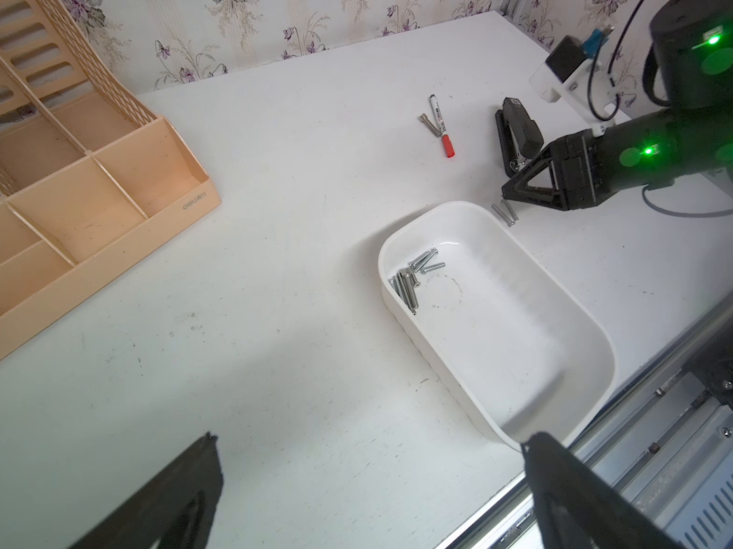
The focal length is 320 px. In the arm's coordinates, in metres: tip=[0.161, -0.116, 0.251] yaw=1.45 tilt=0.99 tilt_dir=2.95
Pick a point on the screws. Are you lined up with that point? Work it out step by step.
Screws: pixel (407, 273)
Spot straight below the gripper: (351, 457)
Gap right in the image: about 0.063 m
Gap up in the image: about 0.191 m
Image right, in the arm's axes = (cos(yaw), sin(yaw)) = (cos(1.45), sin(1.45)) = (0.121, 0.993)
Image up, in the arm's axes = (-sin(yaw), cos(yaw)) = (-0.993, 0.121)
Move = gap right * image right + gap up * image up = 0.063 * (0.121, 0.993) + 0.191 * (-0.993, 0.121) = (-0.182, 0.086) m
Goal = tip + move = (0.161, -0.116) + (-0.182, 0.086) = (-0.021, -0.030) m
Length of the move = sqrt((-0.182)^2 + 0.086^2) = 0.201 m
Lined up (within 0.02 m)? 0.201 >= 0.02, so no
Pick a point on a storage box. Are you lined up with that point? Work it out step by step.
Storage box: pixel (515, 343)
Spot straight below the gripper: (351, 457)
Gap right in the image: about 0.187 m
Gap up in the image: about 0.108 m
Image right, in the arm's axes = (cos(yaw), sin(yaw)) = (cos(1.45), sin(1.45)) = (0.121, 0.993)
Image up, in the arm's axes = (-sin(yaw), cos(yaw)) = (-0.993, 0.121)
Move = gap right * image right + gap up * image up = 0.187 * (0.121, 0.993) + 0.108 * (-0.993, 0.121) = (-0.085, 0.199) m
Goal = tip + move = (0.161, -0.116) + (-0.085, 0.199) = (0.076, 0.083) m
Length of the move = sqrt((-0.085)^2 + 0.199^2) = 0.216 m
Lined up (within 0.02 m)? 0.216 >= 0.02, so no
